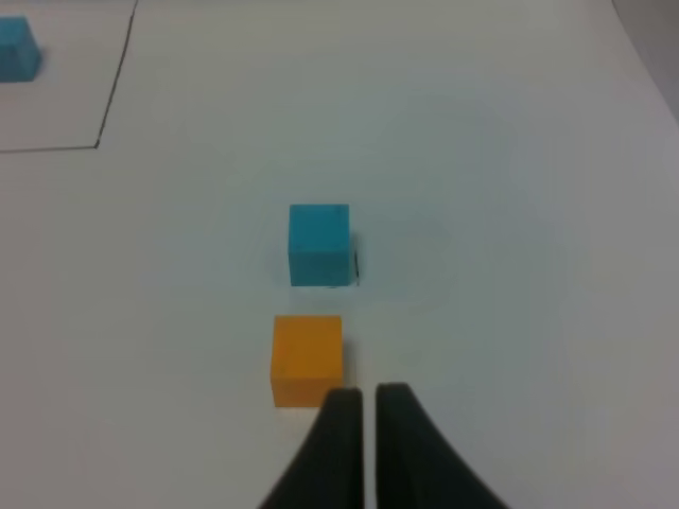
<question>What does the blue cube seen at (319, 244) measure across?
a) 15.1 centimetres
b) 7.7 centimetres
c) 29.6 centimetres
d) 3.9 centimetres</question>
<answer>d</answer>
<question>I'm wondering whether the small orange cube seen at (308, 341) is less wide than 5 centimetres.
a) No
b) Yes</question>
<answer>b</answer>
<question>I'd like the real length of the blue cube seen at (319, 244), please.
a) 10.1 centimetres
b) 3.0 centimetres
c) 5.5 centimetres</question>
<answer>c</answer>
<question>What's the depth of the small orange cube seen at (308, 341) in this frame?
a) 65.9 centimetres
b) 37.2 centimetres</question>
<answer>b</answer>
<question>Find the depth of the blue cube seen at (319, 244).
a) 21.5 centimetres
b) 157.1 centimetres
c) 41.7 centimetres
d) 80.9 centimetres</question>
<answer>c</answer>
